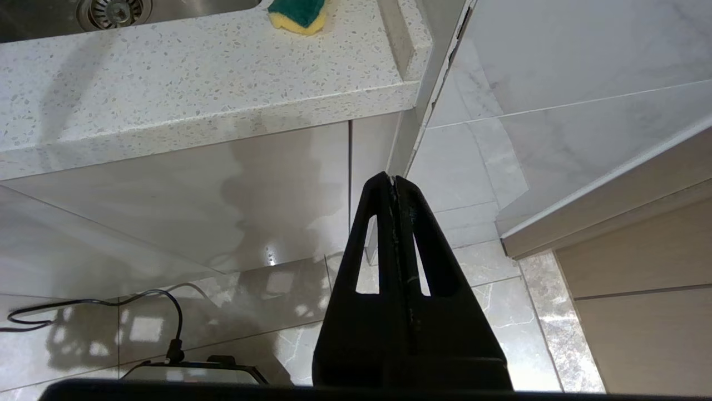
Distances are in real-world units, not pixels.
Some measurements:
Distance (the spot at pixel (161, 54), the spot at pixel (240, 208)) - 26.7 cm.
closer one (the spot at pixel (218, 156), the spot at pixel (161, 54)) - The spot at pixel (161, 54).
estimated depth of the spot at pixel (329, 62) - 28.1 cm.
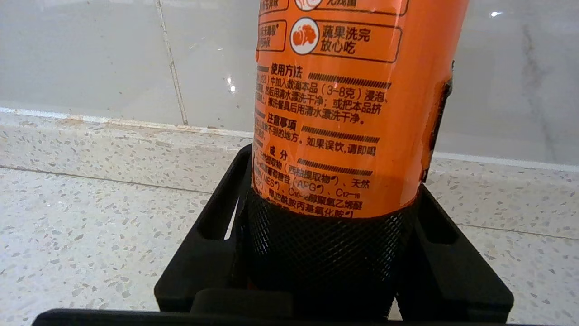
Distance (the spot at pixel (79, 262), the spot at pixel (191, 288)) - 14.3 cm.
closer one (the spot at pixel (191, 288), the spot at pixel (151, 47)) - The spot at pixel (191, 288).
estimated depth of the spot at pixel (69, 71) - 19.8 cm.
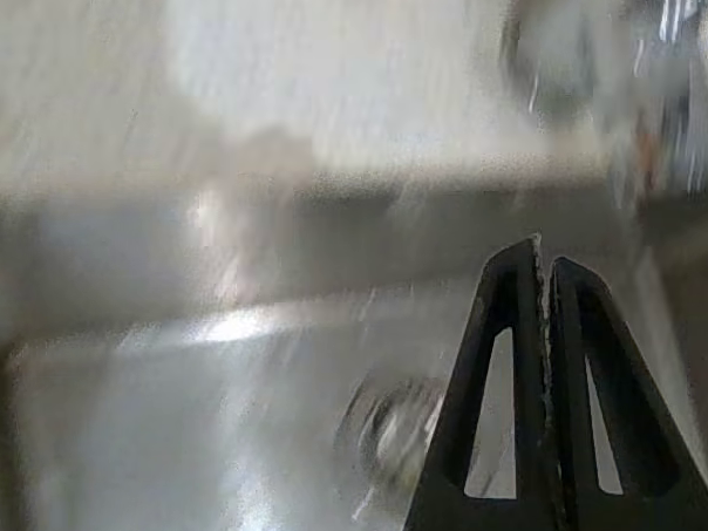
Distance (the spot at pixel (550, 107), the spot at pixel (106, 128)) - 19.9 cm.
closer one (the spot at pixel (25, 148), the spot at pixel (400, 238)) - The spot at pixel (25, 148).
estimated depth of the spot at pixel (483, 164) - 33.9 cm.
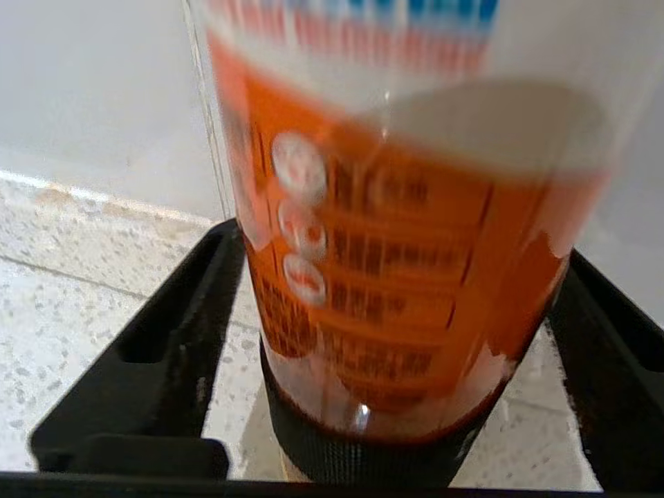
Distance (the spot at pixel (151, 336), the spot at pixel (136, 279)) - 15.6 cm.
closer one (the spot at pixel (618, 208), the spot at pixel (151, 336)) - The spot at pixel (151, 336).
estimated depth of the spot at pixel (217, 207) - 19.5 cm.
